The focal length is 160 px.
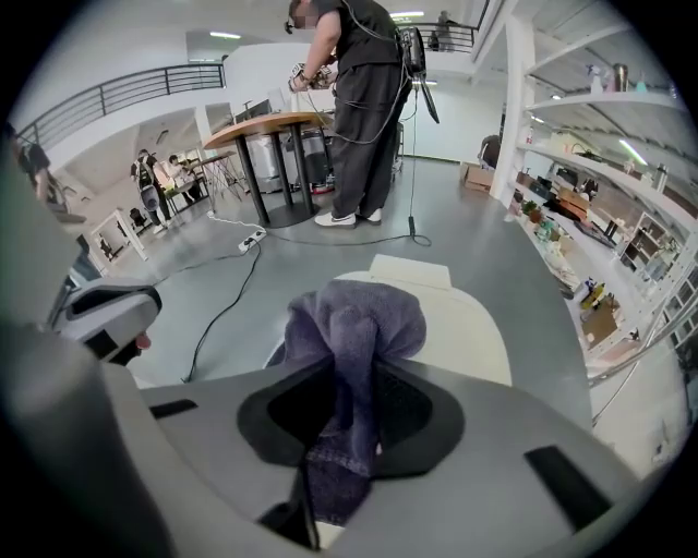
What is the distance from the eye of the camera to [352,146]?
2.310 ft

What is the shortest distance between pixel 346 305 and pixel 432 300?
0.105m

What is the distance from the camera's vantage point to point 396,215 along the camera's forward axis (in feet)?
4.017

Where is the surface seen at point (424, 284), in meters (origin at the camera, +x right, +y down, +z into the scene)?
(0.085, 0.013, 0.178)

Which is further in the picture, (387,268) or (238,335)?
(238,335)

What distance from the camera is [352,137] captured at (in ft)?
2.199

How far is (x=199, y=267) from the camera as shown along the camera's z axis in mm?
933

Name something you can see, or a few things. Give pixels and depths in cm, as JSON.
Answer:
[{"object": "cloth", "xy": [354, 322], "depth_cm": 9.7}]

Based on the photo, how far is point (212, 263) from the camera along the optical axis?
953 mm

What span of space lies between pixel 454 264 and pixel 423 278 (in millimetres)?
755

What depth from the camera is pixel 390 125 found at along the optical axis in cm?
68.2

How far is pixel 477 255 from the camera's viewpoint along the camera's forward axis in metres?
0.820

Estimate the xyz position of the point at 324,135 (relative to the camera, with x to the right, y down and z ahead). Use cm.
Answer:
(-25.6, -136.4, 134.2)

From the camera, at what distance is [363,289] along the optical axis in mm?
106

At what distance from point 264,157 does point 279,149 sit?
822 millimetres

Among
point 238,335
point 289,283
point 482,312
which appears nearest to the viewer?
point 482,312

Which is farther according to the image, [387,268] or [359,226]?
[359,226]

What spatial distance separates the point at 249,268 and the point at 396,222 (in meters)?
1.012
